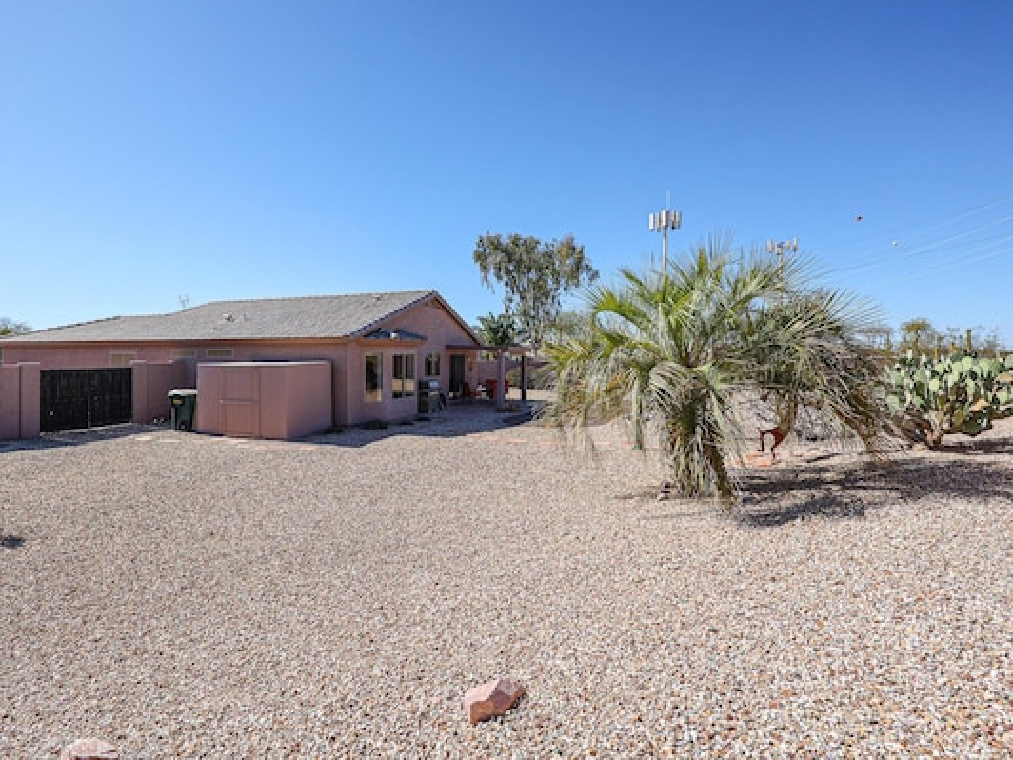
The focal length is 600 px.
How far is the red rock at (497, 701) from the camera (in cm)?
317.9
